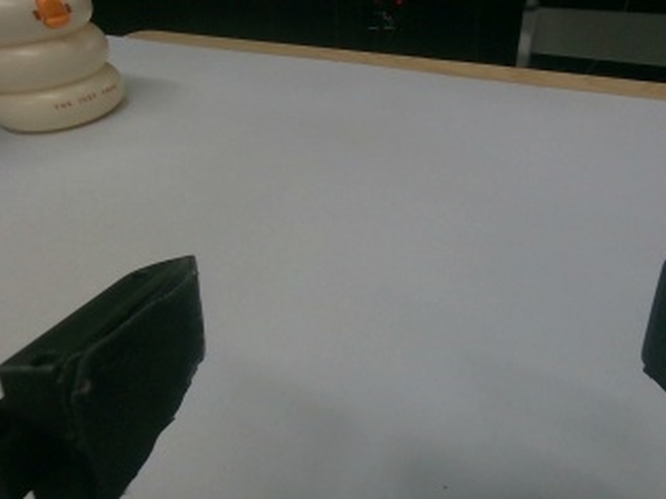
How far does the spot at pixel (554,90) lie from the point of view of this shot? 36 centimetres
The cup at (34,63) farther than the spot at pixel (30,273) by? 10 centimetres
Depth reading at the spot at pixel (581,134)? 30 centimetres
When you look at this photo, can you tell me which of the two, the spot at pixel (492,281) or the spot at pixel (633,450), is positioned farther away from the camera that took it? the spot at pixel (492,281)
What's the distance to the spot at pixel (219,181) from the camera position? 30 centimetres
How far does the camera sit from the spot at pixel (575,381)? 16 centimetres
